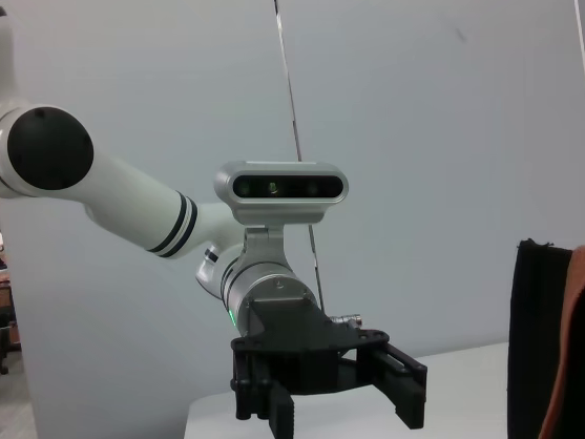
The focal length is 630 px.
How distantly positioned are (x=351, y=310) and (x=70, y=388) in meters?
0.381

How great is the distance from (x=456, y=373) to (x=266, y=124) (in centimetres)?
39.7

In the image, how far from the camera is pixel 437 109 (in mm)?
874

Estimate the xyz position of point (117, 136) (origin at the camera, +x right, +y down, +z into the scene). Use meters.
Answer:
(-0.227, -0.108, 0.822)

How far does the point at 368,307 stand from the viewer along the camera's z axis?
0.881 metres

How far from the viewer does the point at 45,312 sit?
81.1 centimetres

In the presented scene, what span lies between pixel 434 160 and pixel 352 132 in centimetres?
12.1

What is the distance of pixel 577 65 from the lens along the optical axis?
89.2cm

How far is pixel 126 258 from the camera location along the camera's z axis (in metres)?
0.819

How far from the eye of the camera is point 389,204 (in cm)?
87.5

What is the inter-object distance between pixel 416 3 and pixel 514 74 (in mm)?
167

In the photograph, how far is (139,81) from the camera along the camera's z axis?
82.0 cm

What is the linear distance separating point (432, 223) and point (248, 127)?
0.937 ft

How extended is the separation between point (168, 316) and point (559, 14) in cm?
67.0

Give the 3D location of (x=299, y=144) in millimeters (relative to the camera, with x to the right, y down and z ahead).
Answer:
(10, -101, 853)

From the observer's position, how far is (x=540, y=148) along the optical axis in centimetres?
89.6

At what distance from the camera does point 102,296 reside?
819 millimetres

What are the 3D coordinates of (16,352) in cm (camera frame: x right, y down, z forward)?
(-198.6, 95.6, 460.1)
